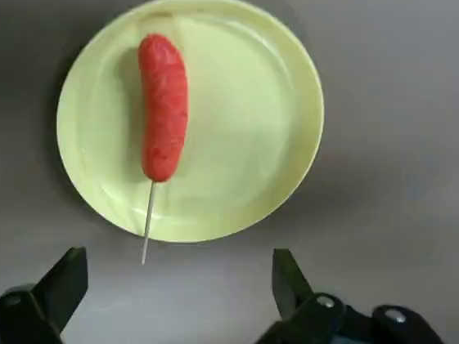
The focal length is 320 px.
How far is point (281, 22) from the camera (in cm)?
20.9
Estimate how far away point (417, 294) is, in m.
0.374
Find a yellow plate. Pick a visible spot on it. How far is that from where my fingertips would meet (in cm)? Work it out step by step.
Where the fingertips would meet: pixel (181, 255), depth ~ 15.6 cm
Yellow plate: pixel (263, 115), depth ~ 23.6 cm
Forward = object depth - fingertip depth = 23.6 - 15.6 = 8.0 cm
Right of the fingertips ~ 5.6 cm
Down from the fingertips ~ -7.8 cm
Total distance = sqrt(forward**2 + right**2 + down**2) = sqrt(8.0**2 + 5.6**2 + (-7.8)**2) = 12.5 cm
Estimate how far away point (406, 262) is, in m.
0.343
